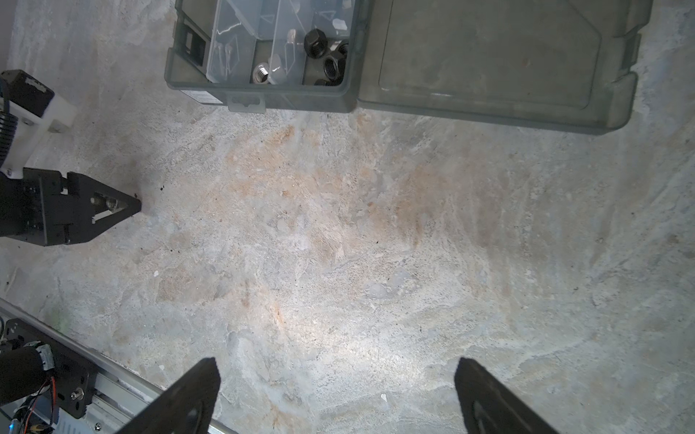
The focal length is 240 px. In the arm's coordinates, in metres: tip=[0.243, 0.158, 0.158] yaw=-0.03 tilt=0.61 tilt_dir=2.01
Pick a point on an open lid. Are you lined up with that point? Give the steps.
Open lid: pixel (489, 56)
Where the gripper would land if lowered vertically: (378, 298)
Offset right in the picture: about 0.100 m
Offset up in the picture: about 0.201 m
Picture right, in the arm's axes = (cos(yaw), sin(yaw)) = (cos(-0.03), sin(-0.03)) = (1.000, -0.030)
Picture up, in the arm's axes = (-sin(yaw), cos(yaw)) = (0.030, 1.000)
Move = offset right * picture right + offset up * picture up = 0.100 * (1.000, -0.030) + 0.201 * (0.030, 1.000) = (0.106, 0.198) m
Target = tip + move = (0.243, 0.158) + (0.106, 0.198) = (0.349, 0.356) m
Length of the move = sqrt(0.106^2 + 0.198^2) = 0.225 m
Lined up (within 0.02 m)? 0.225 >= 0.02, so no
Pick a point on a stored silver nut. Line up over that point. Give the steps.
Stored silver nut: pixel (261, 73)
Where the gripper would land if lowered vertically: (378, 298)
Offset right in the picture: about -0.122 m
Offset up in the picture: about 0.224 m
Picture right, in the arm's axes = (cos(yaw), sin(yaw)) = (cos(-0.03), sin(-0.03)) = (1.000, -0.030)
Picture up, in the arm's axes = (-sin(yaw), cos(yaw)) = (0.030, 1.000)
Move = offset right * picture right + offset up * picture up = -0.122 * (1.000, -0.030) + 0.224 * (0.030, 1.000) = (-0.115, 0.228) m
Target = tip + move = (0.243, 0.158) + (-0.115, 0.228) = (0.128, 0.386) m
Length of the move = sqrt((-0.115)^2 + 0.228^2) = 0.255 m
Already lined up (within 0.02 m)? 0.255 >= 0.02, so no
